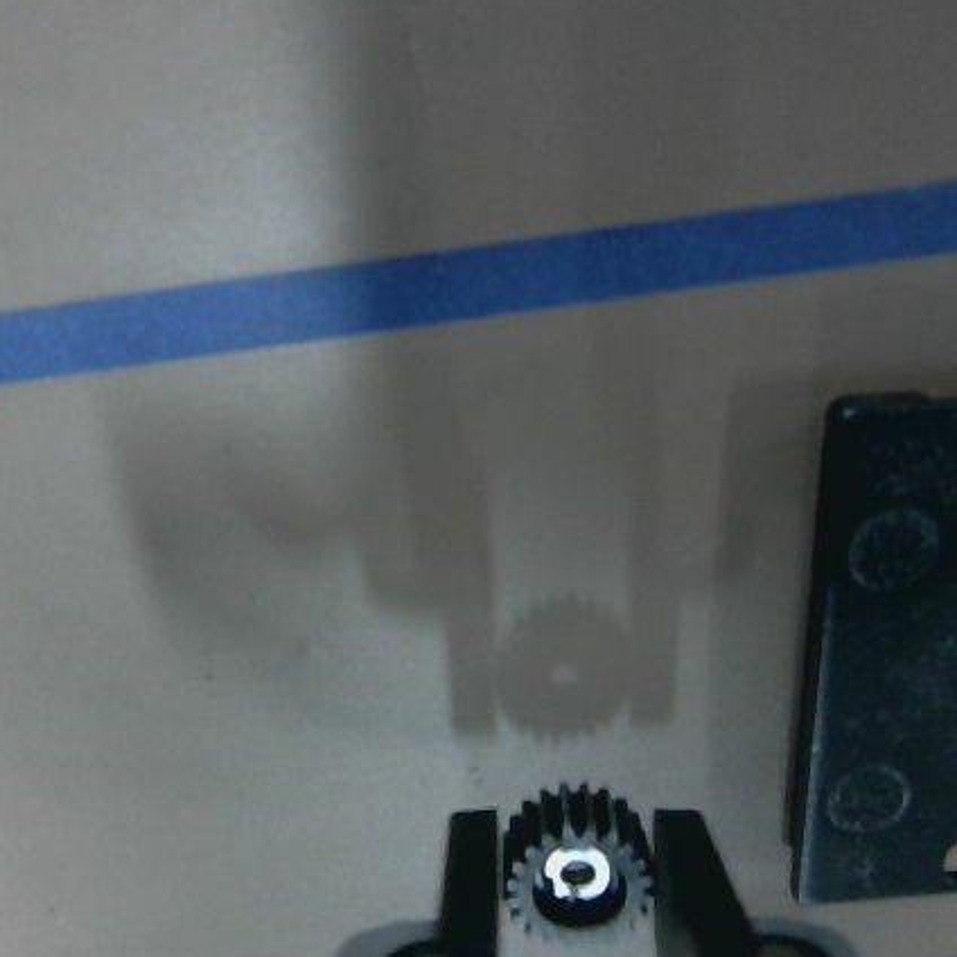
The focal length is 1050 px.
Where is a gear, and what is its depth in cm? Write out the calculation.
Position in the image: (574, 847)
Opposite edges: (577, 788), (577, 933)
Span in pixels = 933 - 788 = 145 px
Physical span: about 2.1 cm
Depth = focal length * physical span / span in pixels = 1050 * 2.1 / 145 = 15.2 cm
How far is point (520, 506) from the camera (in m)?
0.16
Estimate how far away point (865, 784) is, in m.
0.17
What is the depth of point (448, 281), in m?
0.14
